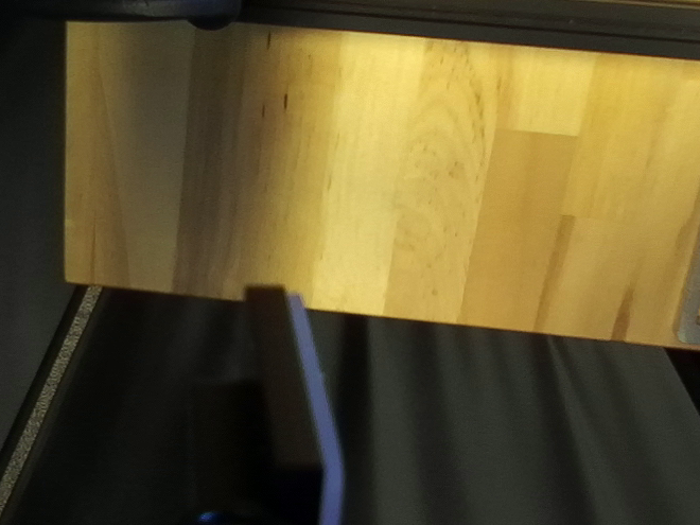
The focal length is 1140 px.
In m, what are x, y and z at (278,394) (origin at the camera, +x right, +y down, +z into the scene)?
(-0.008, 0.014, 0.118)

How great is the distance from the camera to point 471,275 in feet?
1.764

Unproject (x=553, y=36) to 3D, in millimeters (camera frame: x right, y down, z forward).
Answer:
(79, -91, 486)

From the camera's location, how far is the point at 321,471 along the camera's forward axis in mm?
108

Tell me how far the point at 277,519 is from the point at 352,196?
1.378 feet

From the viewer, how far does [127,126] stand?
507mm

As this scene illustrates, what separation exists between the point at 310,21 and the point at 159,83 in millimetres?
73

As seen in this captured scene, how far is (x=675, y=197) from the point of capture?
0.520m

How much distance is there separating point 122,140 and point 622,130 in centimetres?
21.6

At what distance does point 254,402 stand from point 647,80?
40.4 centimetres

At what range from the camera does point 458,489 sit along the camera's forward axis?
27.23 inches

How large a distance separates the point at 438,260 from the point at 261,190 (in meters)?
0.088

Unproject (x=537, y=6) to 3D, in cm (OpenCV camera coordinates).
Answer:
(7.2, -10.2, 48.3)

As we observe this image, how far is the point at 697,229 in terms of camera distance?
20.70 inches

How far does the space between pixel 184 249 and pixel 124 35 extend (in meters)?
0.103

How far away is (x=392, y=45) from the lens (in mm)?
492

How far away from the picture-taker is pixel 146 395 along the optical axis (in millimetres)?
756

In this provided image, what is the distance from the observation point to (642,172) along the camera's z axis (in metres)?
0.516
